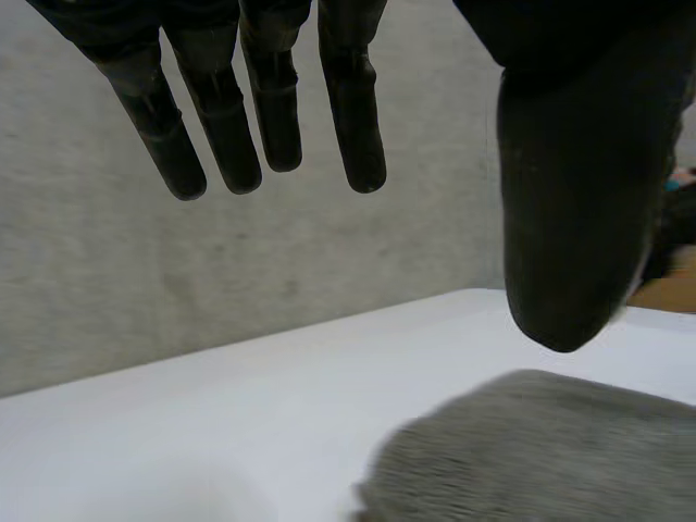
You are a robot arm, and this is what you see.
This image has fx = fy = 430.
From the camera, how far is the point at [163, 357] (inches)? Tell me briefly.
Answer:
Relative to the camera, the point at [163, 357] sits at a depth of 24 in.
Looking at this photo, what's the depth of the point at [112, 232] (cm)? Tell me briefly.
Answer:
The point at [112, 232] is at a depth of 57 cm.
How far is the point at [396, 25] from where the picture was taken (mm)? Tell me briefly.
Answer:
The point at [396, 25] appears at a camera distance of 794 mm.
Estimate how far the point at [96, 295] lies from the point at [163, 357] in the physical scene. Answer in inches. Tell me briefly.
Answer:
distance from the point at [163, 357] to the point at [96, 295] is roughly 5 in
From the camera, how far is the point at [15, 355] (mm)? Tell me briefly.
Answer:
The depth of the point at [15, 355] is 525 mm.
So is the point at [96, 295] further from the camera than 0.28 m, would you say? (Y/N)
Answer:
Y
